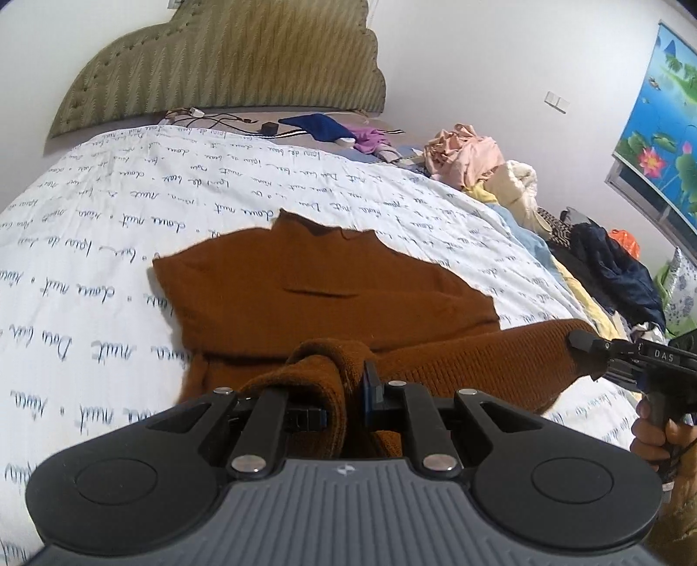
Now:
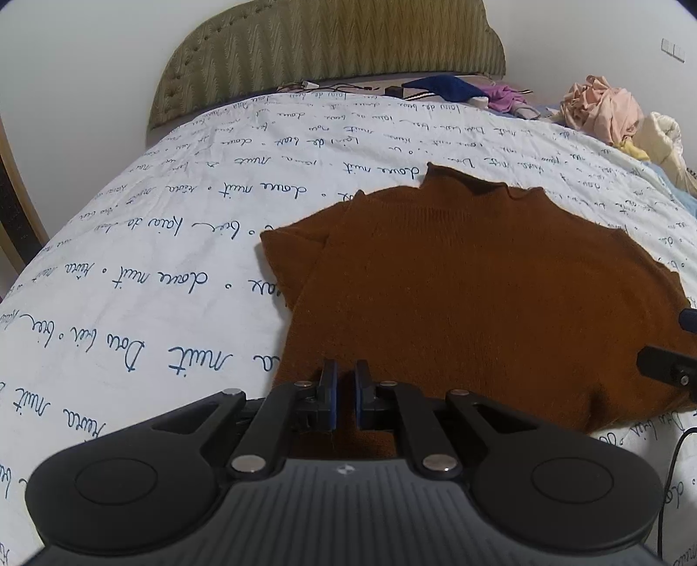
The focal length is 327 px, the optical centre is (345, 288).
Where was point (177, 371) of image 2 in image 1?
[98, 361]
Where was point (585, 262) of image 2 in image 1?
[398, 289]
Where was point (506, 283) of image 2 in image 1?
[326, 304]
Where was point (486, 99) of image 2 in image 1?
[353, 140]
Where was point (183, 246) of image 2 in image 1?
[93, 265]
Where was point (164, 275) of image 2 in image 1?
[81, 287]
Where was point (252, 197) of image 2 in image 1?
[145, 228]
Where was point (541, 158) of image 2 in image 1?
[383, 202]
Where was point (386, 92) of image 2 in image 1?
[262, 127]
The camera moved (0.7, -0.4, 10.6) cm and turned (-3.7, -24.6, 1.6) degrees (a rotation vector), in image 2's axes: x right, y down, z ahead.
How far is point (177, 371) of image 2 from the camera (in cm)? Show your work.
Match in image 1: (98, 361)
Lens distortion: too large to triangulate
Depth by eye ≈ 18.5 cm
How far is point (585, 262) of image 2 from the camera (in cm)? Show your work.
Match in image 1: (398, 289)
Lens distortion: too large to triangulate
Depth by eye ≈ 26.2 cm
